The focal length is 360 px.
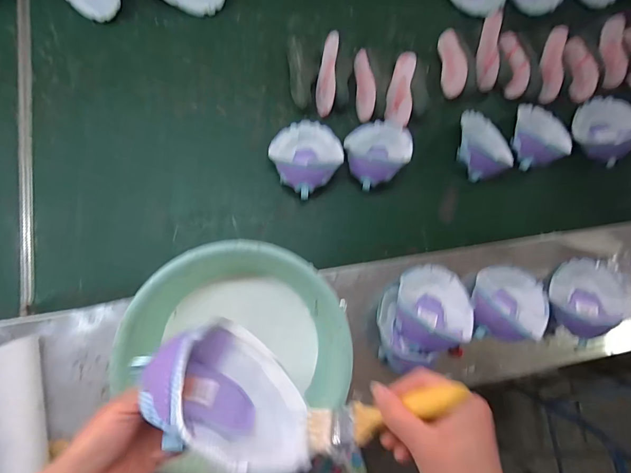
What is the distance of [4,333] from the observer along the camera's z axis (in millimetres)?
539

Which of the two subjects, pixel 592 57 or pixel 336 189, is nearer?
pixel 336 189

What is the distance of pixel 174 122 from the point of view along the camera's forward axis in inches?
25.81

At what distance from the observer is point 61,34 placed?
64.7 centimetres

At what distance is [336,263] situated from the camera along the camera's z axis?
66.3cm

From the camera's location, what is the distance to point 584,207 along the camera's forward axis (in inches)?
29.01

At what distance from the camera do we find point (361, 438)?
0.30 m

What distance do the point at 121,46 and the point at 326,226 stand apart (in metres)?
0.51

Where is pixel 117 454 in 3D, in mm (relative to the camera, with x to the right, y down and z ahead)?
(-162, 179, 291)

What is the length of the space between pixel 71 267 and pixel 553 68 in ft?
3.26

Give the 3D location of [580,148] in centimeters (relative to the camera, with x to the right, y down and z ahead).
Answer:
(56.6, -18.9, 76.0)

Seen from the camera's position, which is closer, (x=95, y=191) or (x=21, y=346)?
(x=21, y=346)

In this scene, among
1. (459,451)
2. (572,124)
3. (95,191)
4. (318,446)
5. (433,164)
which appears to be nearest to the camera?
(459,451)

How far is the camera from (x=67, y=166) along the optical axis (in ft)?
2.00

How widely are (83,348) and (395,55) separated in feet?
2.52

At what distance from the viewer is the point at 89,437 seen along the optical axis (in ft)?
0.91

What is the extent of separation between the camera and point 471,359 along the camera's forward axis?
639mm

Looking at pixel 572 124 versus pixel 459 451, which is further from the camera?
pixel 572 124

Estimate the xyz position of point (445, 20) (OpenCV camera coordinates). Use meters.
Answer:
(0.276, -0.457, 0.753)

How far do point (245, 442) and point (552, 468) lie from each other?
143.5cm

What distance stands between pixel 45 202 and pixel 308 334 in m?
0.49

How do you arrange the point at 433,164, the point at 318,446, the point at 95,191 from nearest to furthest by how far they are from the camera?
1. the point at 318,446
2. the point at 95,191
3. the point at 433,164

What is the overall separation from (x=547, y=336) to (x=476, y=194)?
0.30 metres
